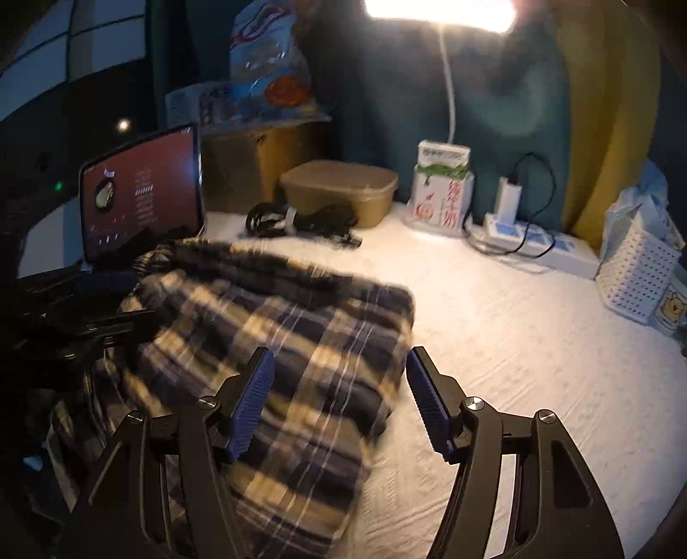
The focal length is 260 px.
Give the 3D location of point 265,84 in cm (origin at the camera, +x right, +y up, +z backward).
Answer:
(-12.2, 31.2, -32.5)

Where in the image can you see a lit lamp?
[437, 13]

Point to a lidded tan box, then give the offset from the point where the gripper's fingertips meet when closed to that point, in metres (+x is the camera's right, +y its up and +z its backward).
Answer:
(338,189), offset (-0.004, 0.154, -0.197)

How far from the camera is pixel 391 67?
0.879 feet

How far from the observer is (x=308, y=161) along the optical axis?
43.0 centimetres

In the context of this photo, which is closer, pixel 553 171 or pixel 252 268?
pixel 252 268

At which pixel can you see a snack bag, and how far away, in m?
(266, 69), 0.311 m

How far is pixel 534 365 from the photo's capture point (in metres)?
0.17

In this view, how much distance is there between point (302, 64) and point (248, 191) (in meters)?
0.24

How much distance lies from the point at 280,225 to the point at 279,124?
156 mm

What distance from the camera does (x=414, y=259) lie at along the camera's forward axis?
0.29 meters

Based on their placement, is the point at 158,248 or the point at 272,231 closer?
the point at 158,248

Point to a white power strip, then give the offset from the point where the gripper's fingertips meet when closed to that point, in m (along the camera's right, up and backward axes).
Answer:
[541,245], offset (0.258, 0.082, -0.140)

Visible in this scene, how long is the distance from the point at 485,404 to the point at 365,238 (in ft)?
0.92

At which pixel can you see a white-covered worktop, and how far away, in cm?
[515, 344], 19.4 cm

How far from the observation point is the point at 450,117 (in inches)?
11.25

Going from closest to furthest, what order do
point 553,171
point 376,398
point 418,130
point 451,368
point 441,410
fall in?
point 441,410
point 376,398
point 451,368
point 553,171
point 418,130

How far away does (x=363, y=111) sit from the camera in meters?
0.35

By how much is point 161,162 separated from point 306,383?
363 mm

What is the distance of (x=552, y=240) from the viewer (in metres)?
0.28

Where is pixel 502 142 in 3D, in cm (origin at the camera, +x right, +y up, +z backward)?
(20.9, 17.9, -26.3)

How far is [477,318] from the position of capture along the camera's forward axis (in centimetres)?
22.1

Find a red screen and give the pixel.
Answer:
[142,193]
